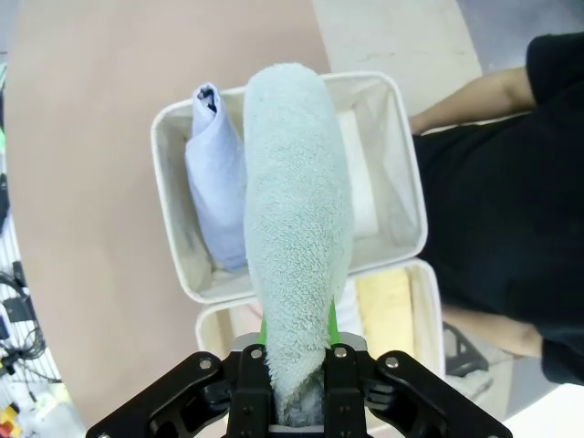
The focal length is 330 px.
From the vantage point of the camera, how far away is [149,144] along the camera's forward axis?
1.502ft

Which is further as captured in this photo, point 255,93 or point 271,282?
point 255,93

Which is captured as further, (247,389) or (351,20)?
(351,20)

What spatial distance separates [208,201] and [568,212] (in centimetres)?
40.0

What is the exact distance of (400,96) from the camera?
34.7cm

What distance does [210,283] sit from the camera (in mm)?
408

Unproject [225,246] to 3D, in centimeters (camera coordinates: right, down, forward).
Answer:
(-8.6, 2.6, 42.3)

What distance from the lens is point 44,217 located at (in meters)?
0.450

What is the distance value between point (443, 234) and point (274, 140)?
401 mm

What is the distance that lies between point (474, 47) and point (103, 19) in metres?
1.712

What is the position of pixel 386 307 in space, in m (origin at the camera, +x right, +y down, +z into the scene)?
(0.128, 0.109, 0.431)

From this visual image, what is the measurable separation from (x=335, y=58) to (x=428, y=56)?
1.573ft

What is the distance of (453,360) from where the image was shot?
43.94 inches

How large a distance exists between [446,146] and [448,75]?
1.212 meters

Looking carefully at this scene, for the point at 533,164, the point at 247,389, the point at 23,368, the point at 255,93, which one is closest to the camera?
the point at 247,389

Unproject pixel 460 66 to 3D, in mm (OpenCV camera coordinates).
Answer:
(849, -812, 1388)

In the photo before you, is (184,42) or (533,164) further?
(184,42)

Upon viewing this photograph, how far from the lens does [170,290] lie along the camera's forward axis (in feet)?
1.563

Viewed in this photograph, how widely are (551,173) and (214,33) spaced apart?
0.507 metres

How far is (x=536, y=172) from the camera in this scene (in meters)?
0.305

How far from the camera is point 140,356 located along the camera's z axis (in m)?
0.480

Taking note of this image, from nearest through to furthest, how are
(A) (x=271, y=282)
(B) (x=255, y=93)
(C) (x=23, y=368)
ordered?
(A) (x=271, y=282) → (B) (x=255, y=93) → (C) (x=23, y=368)

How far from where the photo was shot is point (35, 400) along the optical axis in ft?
1.835
